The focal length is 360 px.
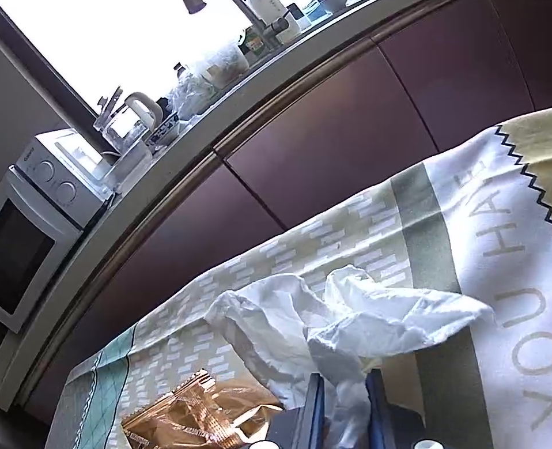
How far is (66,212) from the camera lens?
705 mm

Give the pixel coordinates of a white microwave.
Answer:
(18, 243)

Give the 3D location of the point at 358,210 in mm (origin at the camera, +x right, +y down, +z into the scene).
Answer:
(48, -9, 208)

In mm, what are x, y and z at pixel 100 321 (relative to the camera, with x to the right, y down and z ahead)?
(-337, 161, 591)

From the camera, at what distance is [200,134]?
1.788 feet

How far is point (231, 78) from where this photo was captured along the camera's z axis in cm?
96.6

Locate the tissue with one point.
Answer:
(367, 319)

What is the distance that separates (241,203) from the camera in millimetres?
600

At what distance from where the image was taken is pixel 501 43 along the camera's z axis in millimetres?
608

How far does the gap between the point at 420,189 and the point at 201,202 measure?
0.446m

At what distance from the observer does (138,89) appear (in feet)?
3.146

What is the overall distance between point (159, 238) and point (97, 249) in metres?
0.113

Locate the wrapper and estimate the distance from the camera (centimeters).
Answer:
[199,416], 13.8 centimeters

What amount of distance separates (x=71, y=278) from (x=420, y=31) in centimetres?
77.2

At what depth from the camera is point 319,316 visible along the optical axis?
140 mm

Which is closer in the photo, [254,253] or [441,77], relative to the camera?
[254,253]

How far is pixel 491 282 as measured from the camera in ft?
0.379

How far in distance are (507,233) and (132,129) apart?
1032mm

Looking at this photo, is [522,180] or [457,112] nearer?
[522,180]

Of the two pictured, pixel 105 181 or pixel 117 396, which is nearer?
pixel 117 396
